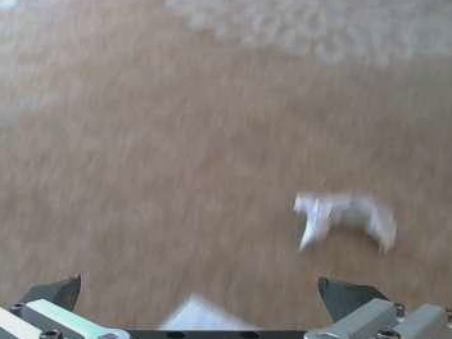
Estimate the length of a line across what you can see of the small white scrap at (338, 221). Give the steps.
Physical size ~ 6.2 cm
Edges: (305, 220), (395, 223)
Apparent size = sqrt((395 - 305)**2 + (223 - 220)**2) = 90 px
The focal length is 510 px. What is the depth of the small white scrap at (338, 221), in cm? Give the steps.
Distance from the camera = focal length * physical size / apparent size = 510 * 6.2 / 90 = 35.1 cm
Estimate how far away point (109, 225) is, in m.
0.35
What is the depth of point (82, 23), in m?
0.65
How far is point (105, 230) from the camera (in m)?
0.35
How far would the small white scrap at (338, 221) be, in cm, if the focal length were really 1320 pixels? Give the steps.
Distance from the camera = focal length * physical size / apparent size = 1320 * 6.2 / 90 = 90.9 cm
